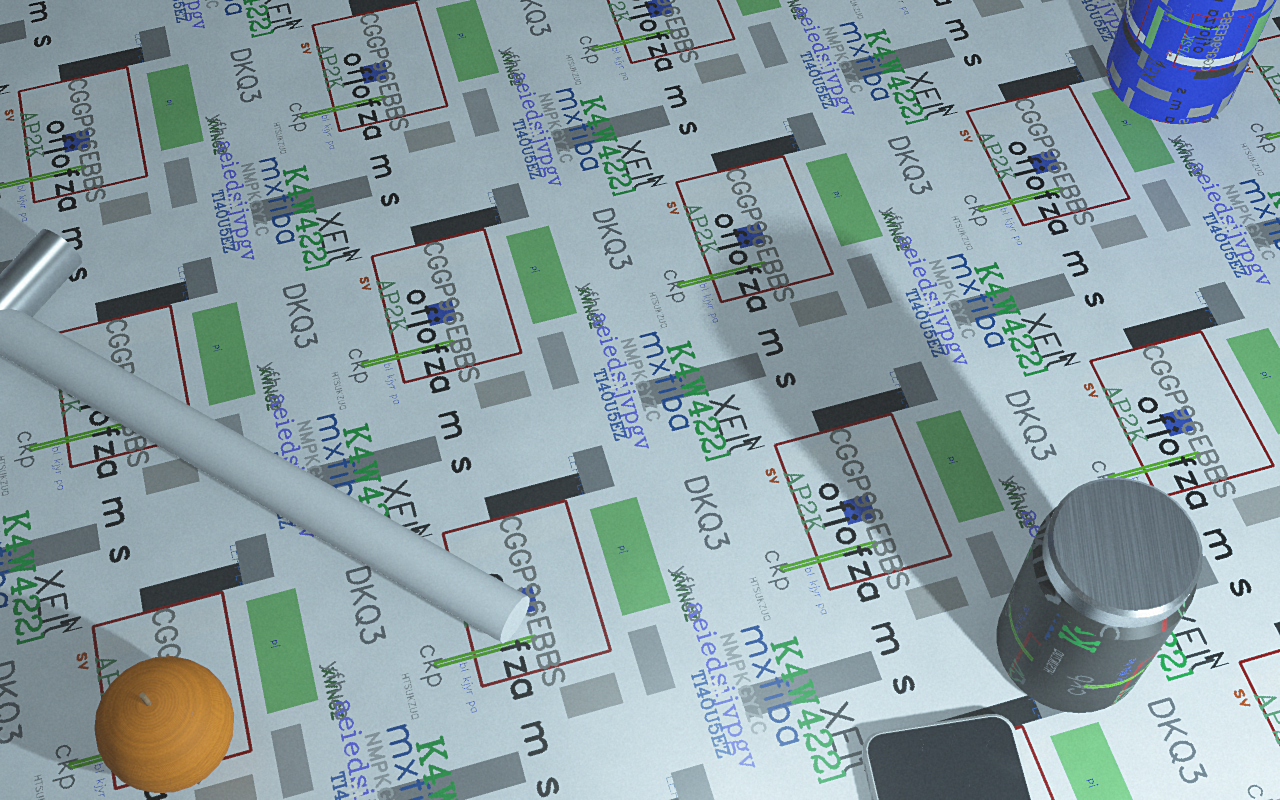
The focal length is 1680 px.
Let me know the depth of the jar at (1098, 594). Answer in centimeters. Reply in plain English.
I'd say 67.8 cm.

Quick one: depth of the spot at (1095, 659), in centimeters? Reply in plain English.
Depth: 71.1 cm.

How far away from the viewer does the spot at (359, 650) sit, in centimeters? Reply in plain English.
Around 79.4 cm.

